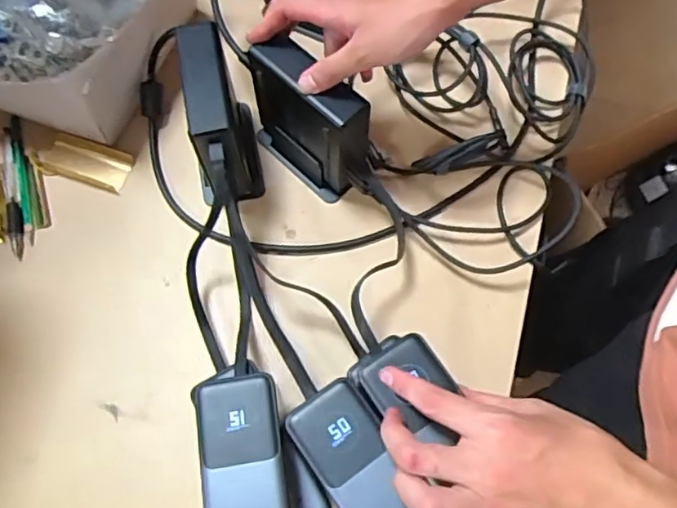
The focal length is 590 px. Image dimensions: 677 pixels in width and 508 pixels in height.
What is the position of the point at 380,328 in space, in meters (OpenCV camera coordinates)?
(0.037, 0.066, 0.522)

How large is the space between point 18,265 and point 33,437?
0.154 meters

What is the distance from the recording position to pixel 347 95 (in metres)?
0.464

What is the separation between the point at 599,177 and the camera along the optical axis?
4.343 feet

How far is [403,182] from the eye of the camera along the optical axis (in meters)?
0.568

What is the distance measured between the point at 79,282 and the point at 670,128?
49.21 inches

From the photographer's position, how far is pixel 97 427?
1.586 ft

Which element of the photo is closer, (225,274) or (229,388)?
(229,388)

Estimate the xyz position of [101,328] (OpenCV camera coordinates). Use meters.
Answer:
(-0.206, 0.065, 0.516)

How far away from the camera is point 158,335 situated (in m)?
0.510

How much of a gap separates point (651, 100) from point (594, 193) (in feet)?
2.318

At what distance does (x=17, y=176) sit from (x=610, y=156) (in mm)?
1194

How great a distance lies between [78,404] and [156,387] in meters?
0.065

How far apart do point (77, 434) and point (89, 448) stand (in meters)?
0.016

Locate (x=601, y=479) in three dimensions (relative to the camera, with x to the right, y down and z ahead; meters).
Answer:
(0.147, 0.126, 0.331)

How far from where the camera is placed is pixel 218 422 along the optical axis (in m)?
0.392

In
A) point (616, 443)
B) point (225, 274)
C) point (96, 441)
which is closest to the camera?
point (616, 443)

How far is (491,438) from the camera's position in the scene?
332 millimetres

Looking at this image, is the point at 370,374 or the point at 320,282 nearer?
the point at 370,374

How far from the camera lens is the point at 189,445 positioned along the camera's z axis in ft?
1.545

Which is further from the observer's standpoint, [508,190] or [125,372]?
[508,190]

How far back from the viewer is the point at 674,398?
391 millimetres

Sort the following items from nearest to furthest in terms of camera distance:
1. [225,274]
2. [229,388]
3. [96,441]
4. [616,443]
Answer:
1. [616,443]
2. [229,388]
3. [96,441]
4. [225,274]
